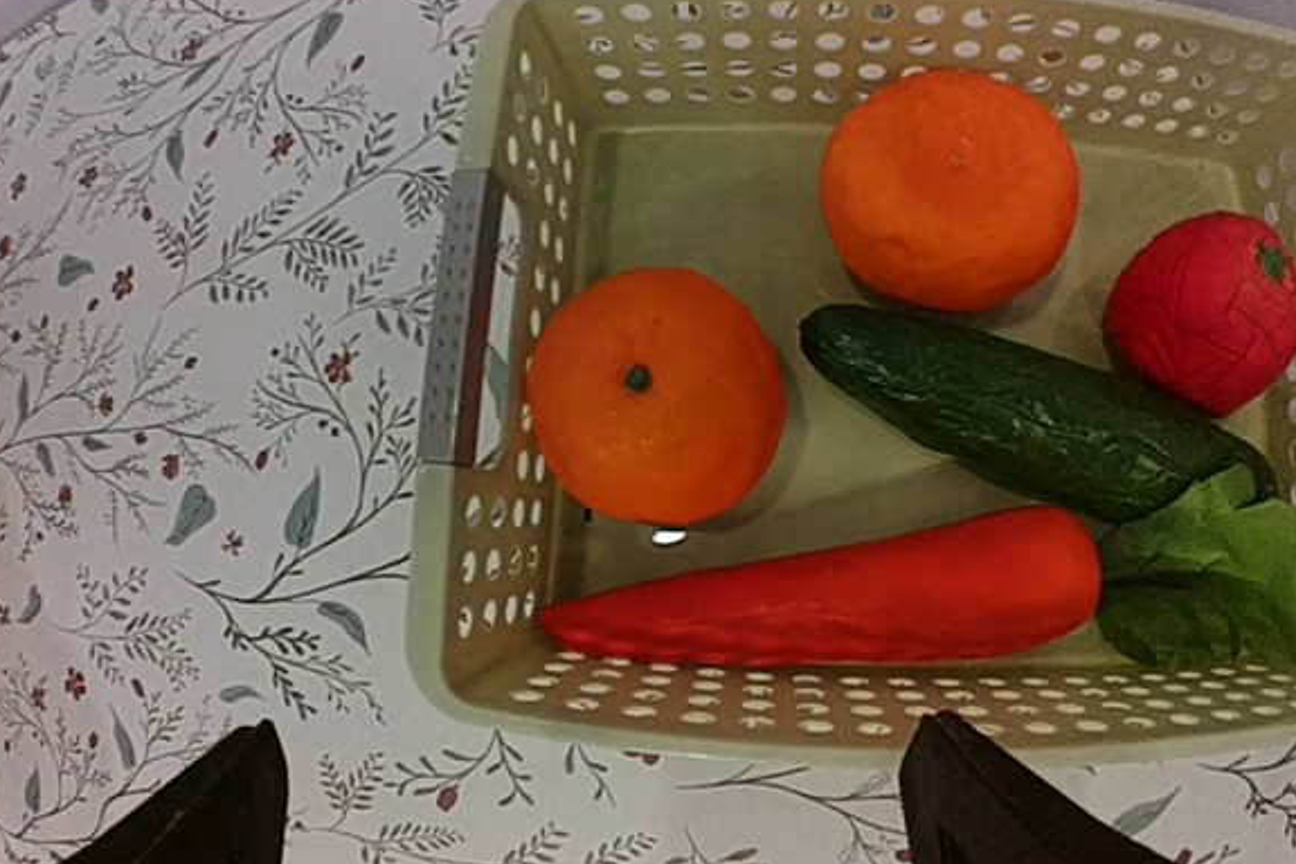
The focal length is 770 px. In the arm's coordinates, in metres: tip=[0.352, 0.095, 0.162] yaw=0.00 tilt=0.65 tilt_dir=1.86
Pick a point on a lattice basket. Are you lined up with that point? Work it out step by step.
Lattice basket: pixel (464, 586)
Where the gripper would land if it went straight down: (685, 632)
Gap right in the picture ≈ -0.053 m
Gap up in the picture ≈ 0.017 m
Picture right, in the arm's axes = (cos(yaw), sin(yaw)) = (cos(0.00), sin(0.00)) = (1.000, 0.000)
Picture up, in the arm's axes = (-sin(yaw), cos(yaw)) = (0.000, 1.000)
Move = gap right · picture right + gap up · picture up = -0.053 · (1.000, 0.000) + 0.017 · (0.000, 1.000) = (-0.053, 0.017) m
Goal = tip + move = (0.352, 0.095) + (-0.053, 0.017) = (0.299, 0.112) m
Length of the move = √((-0.053)² + 0.017²) = 0.056 m
Lined up (within 0.02 m)? 0.056 ≥ 0.02, so no
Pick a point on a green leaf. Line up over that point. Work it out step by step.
Green leaf: pixel (1211, 586)
Where the gripper would land if it went straight down: (685, 632)
Gap right in the picture ≈ 0.169 m
Gap up in the picture ≈ -0.002 m
Picture right, in the arm's axes = (cos(yaw), sin(yaw)) = (cos(0.00), sin(0.00)) = (1.000, 0.000)
Picture up, in the arm's axes = (-sin(yaw), cos(yaw)) = (0.000, 1.000)
Move = gap right · picture right + gap up · picture up = 0.169 · (1.000, 0.000) + (-0.002) · (0.000, 1.000) = (0.169, -0.002) m
Goal = tip + move = (0.352, 0.095) + (0.169, -0.002) = (0.521, 0.093) m
Length of the move = √(0.169² + (-0.002)²) = 0.169 m
Already lined up (within 0.02 m)? 0.169 ≥ 0.02, so no
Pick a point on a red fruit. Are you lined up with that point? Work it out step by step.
Red fruit: pixel (1207, 311)
Where the gripper would land if it went straight down: (685, 632)
Gap right in the picture ≈ 0.161 m
Gap up in the picture ≈ 0.079 m
Picture right, in the arm's axes = (cos(yaw), sin(yaw)) = (cos(0.00), sin(0.00)) = (1.000, 0.000)
Picture up, in the arm's axes = (-sin(yaw), cos(yaw)) = (0.000, 1.000)
Move = gap right · picture right + gap up · picture up = 0.161 · (1.000, 0.000) + 0.079 · (0.000, 1.000) = (0.161, 0.079) m
Goal = tip + move = (0.352, 0.095) + (0.161, 0.079) = (0.513, 0.174) m
Length of the move = √(0.161² + 0.079²) = 0.179 m
Lined up (within 0.02 m)? 0.179 ≥ 0.02, so no
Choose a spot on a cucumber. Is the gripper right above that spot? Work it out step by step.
Cucumber: pixel (1020, 417)
Where the gripper would land if it went straight down: (685, 632)
Gap right in the picture ≈ 0.102 m
Gap up in the picture ≈ 0.056 m
Picture right, in the arm's axes = (cos(yaw), sin(yaw)) = (cos(0.00), sin(0.00)) = (1.000, 0.000)
Picture up, in the arm's axes = (-sin(yaw), cos(yaw)) = (0.000, 1.000)
Move = gap right · picture right + gap up · picture up = 0.102 · (1.000, 0.000) + 0.056 · (0.000, 1.000) = (0.102, 0.056) m
Goal = tip + move = (0.352, 0.095) + (0.102, 0.056) = (0.454, 0.151) m
Length of the move = √(0.102² + 0.056²) = 0.116 m
Lined up (within 0.02 m)? 0.116 ≥ 0.02, so no
